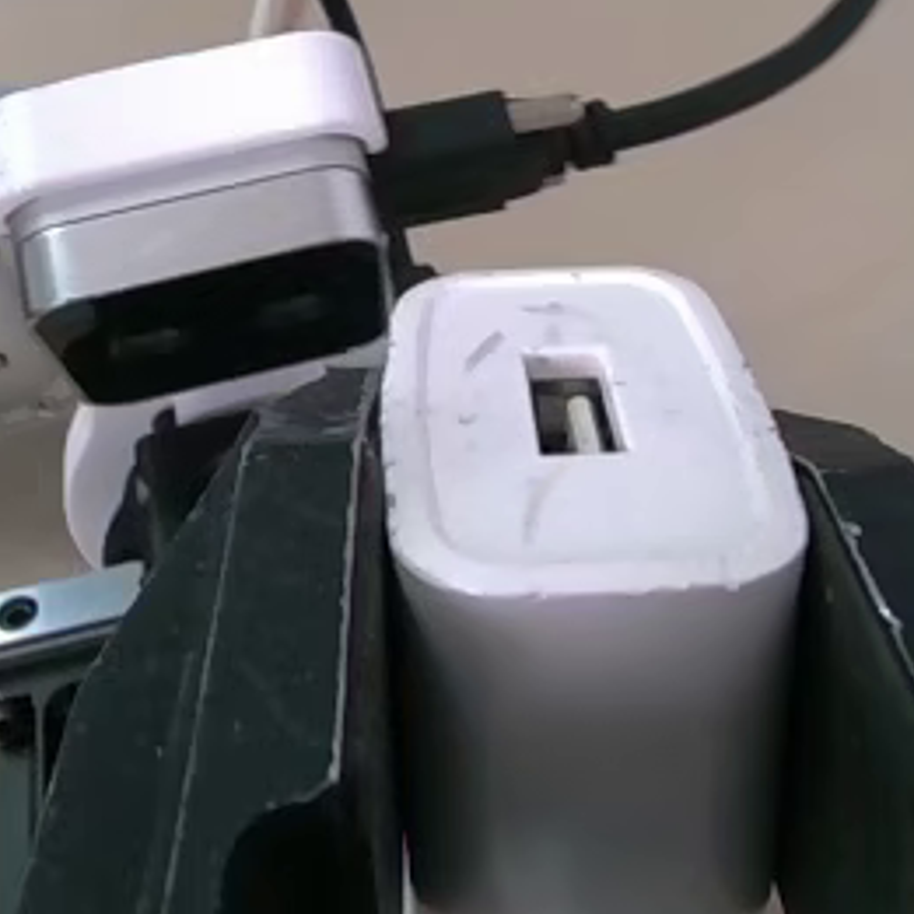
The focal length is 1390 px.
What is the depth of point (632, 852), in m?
0.077
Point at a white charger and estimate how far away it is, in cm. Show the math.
Position in the image: (593, 499)
Edge pixels: (407, 688), (782, 677)
Size in pixels = √((782 − 407)² + (688 − 677)²) = 375 px
Real size ≈ 2.0 cm
Distance from the camera = focal length × real size ÷ size in pixels = 1390 × 2.0 ÷ 375 = 7.4 cm
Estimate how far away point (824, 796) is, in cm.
7.1
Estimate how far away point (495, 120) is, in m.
0.187
